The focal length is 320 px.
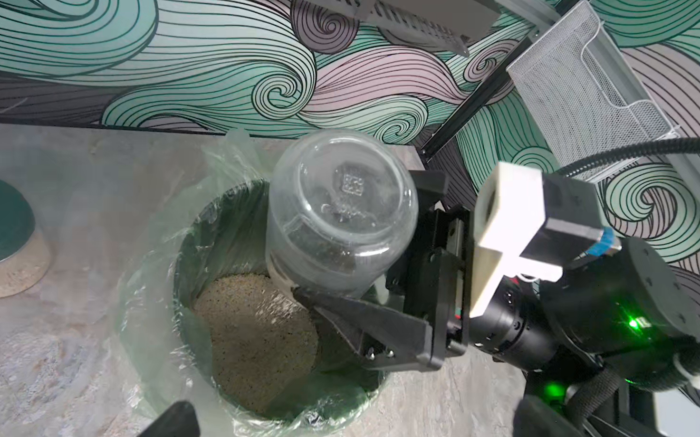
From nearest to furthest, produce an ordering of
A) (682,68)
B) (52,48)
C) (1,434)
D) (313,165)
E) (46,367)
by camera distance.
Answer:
(313,165), (1,434), (46,367), (52,48), (682,68)

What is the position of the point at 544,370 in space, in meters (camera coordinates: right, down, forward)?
(0.144, 0.106, 0.231)

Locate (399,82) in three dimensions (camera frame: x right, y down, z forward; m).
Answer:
(0.106, -0.267, 0.681)

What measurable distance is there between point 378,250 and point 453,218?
8.9cm

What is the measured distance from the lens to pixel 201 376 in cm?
19.5

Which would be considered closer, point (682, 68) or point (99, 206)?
point (99, 206)

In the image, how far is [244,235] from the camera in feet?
1.15

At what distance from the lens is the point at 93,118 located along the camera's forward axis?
50.5cm

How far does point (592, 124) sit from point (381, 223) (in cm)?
59.4

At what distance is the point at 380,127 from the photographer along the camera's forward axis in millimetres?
784

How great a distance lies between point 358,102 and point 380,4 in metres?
0.35

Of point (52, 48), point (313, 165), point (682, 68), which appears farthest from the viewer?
point (682, 68)

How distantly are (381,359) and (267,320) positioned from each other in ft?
0.94

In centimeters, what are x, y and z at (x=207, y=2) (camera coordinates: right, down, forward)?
(-18.8, -26.8, 43.6)

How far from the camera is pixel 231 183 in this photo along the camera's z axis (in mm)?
273

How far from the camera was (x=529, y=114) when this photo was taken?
718 millimetres

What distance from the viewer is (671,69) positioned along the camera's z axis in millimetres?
529

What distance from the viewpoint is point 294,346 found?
0.44 metres

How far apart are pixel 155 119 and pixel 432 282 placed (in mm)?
552

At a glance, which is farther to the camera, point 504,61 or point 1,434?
point 504,61

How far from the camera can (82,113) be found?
49.3 cm

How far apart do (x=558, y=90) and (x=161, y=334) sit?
0.71m

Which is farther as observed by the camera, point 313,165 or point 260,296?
point 260,296
